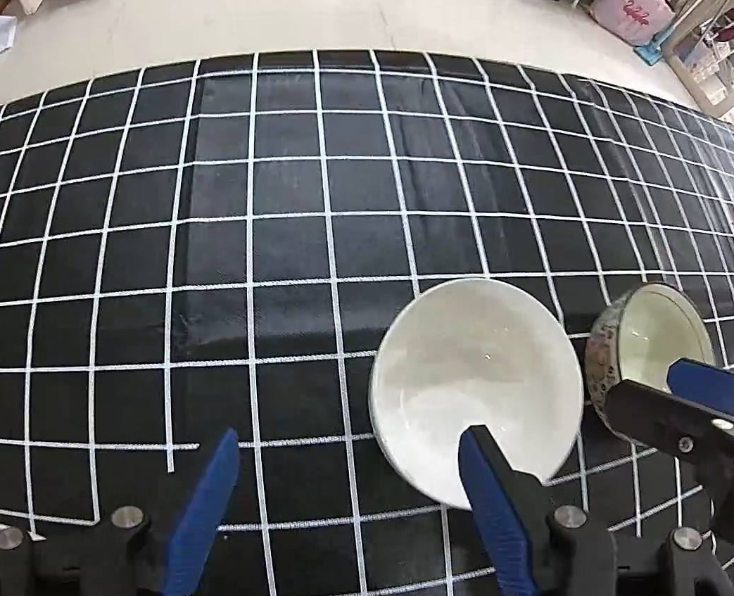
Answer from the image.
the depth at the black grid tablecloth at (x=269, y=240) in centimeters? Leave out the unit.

26.6

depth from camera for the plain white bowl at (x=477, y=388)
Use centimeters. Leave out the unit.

24.8

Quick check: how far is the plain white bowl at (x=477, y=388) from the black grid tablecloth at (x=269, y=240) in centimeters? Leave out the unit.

15.7

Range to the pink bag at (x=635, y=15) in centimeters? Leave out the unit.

114.4

